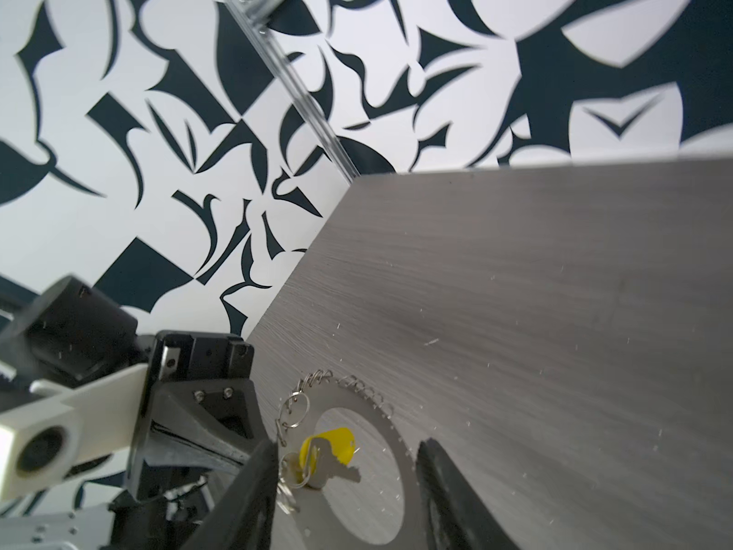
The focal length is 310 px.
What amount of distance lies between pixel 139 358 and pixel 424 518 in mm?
240

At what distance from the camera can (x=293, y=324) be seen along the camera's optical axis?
0.64m

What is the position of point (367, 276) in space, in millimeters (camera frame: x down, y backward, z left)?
(3, -606, 2)

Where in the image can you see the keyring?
(358, 395)

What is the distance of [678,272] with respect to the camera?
1.135 ft

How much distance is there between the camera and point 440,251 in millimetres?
538

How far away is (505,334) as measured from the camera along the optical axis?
0.40 metres

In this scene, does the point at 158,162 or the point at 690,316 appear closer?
the point at 690,316

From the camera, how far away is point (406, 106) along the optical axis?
0.63 m

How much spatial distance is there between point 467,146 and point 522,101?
0.430ft

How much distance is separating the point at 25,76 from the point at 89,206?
0.20 meters

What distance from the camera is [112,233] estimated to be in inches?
22.14

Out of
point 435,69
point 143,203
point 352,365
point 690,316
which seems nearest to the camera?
point 690,316

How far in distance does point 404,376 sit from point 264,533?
1.243ft

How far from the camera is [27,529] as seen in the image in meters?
0.32

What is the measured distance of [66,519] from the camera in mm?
339

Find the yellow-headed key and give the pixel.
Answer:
(327, 449)

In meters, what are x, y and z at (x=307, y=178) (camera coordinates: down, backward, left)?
(-0.243, -0.823, 0.162)

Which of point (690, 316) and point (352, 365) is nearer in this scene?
point (690, 316)
